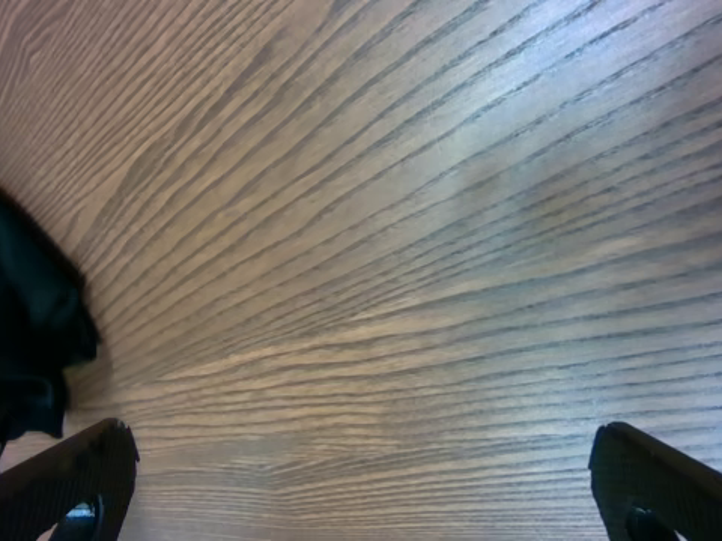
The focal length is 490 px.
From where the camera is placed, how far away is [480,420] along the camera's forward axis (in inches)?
8.28

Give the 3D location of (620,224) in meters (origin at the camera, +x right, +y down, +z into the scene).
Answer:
(0.083, -0.015, 0.155)

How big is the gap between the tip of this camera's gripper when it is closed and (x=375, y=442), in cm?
16.1

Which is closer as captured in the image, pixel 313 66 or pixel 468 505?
pixel 313 66

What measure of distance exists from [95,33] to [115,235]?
112 mm

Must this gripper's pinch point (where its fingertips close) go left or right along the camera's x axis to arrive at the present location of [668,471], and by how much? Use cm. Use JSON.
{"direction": "right", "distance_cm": 4.6}

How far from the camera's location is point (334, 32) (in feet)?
0.592

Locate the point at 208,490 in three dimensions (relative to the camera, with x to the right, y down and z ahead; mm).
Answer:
(-110, 159, 352)

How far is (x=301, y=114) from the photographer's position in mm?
200

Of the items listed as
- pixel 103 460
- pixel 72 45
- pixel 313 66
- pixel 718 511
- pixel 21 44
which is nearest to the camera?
pixel 718 511

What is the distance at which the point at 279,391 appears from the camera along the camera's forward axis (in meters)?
0.271

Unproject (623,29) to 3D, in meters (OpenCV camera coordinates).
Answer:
(0.075, -0.069, 0.137)

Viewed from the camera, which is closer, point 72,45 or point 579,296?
point 579,296

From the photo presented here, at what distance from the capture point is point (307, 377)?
255mm

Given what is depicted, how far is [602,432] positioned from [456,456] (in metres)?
0.142

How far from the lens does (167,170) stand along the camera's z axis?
9.93 inches

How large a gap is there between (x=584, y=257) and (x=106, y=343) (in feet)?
1.058

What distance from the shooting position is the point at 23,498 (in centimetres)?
6.5

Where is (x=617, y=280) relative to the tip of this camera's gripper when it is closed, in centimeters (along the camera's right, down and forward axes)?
(8.6, -3.1, 6.7)

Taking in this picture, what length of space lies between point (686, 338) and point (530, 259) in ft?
0.182

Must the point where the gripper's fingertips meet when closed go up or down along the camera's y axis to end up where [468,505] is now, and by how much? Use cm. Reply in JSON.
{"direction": "down", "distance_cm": 7.8}

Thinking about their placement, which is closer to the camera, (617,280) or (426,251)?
(617,280)

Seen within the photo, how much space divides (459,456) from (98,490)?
6.82 inches

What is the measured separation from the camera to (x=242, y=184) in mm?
229

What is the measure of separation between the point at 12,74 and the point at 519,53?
29.7 centimetres

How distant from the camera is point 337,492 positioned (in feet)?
0.910

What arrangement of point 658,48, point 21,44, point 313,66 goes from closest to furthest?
1. point 658,48
2. point 313,66
3. point 21,44
